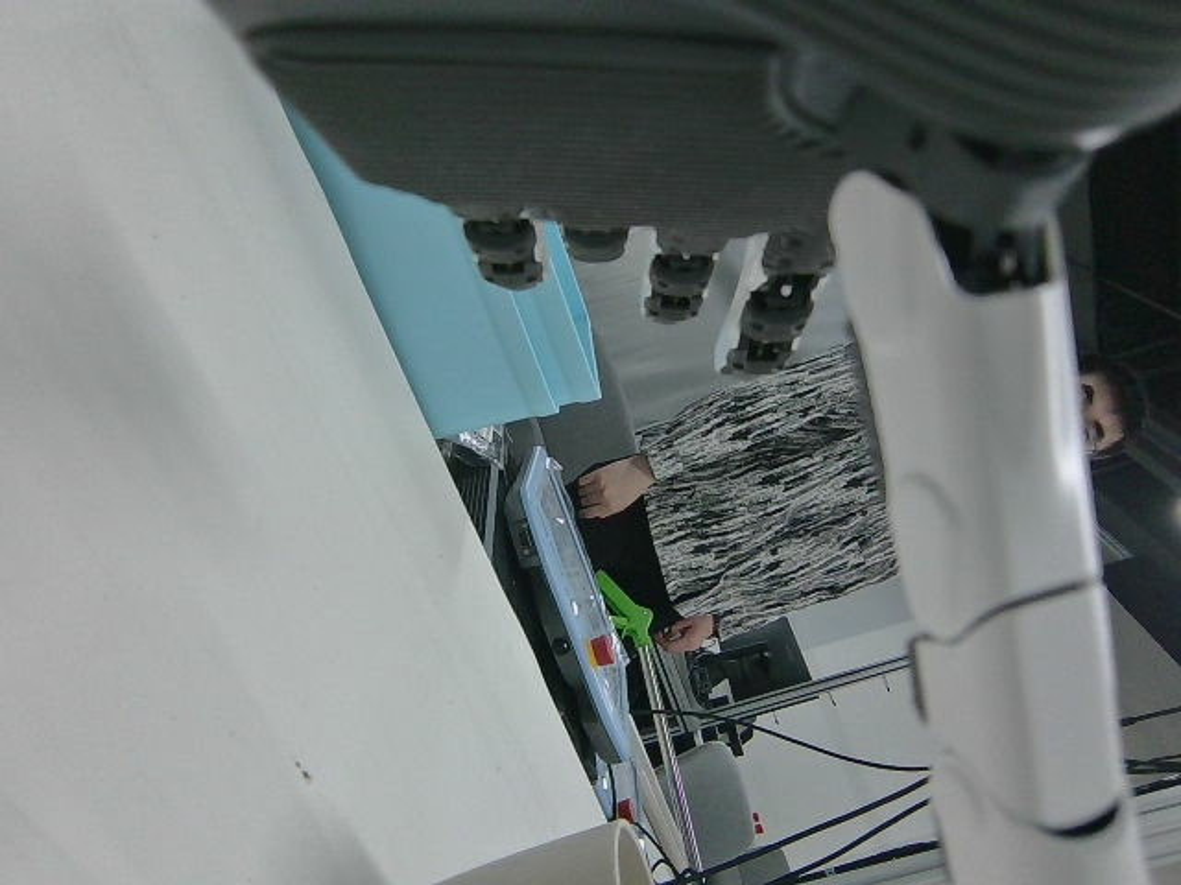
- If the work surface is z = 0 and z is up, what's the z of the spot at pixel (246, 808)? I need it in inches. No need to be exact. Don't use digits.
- zero inches
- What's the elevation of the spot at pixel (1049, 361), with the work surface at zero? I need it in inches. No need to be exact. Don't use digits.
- eight inches
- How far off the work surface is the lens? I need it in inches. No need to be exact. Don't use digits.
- seven inches
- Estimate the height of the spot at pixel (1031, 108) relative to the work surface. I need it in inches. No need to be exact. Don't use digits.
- eight inches
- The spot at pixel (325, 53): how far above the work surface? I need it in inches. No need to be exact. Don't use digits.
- six inches
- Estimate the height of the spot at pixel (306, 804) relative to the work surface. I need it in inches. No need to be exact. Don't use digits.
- zero inches
